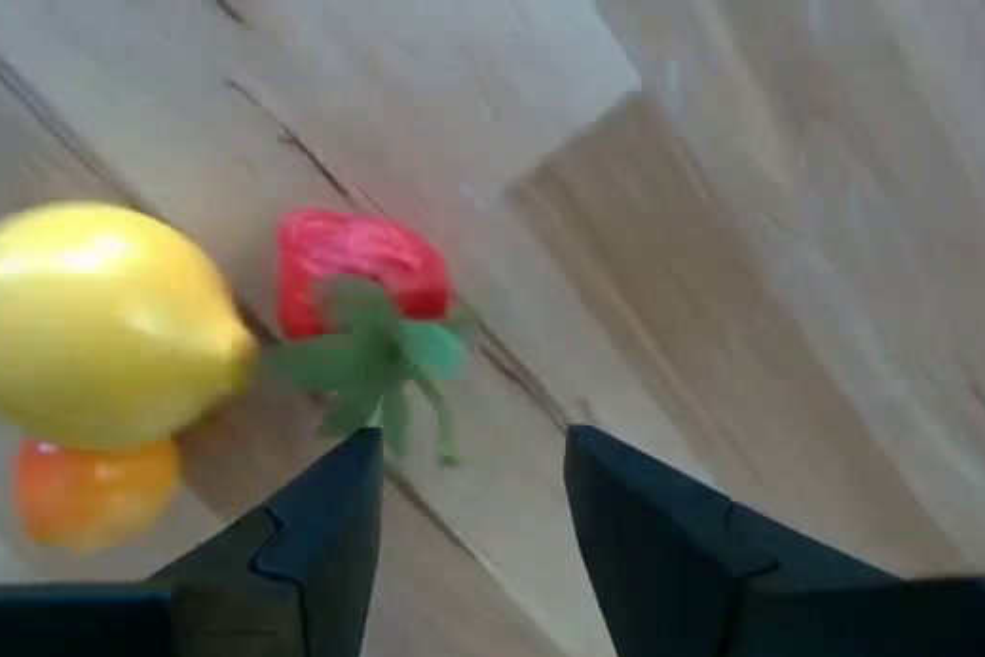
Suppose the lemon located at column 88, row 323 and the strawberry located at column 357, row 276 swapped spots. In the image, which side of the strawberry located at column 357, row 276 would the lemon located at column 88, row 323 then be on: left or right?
right
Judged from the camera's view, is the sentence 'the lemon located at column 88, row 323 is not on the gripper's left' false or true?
false
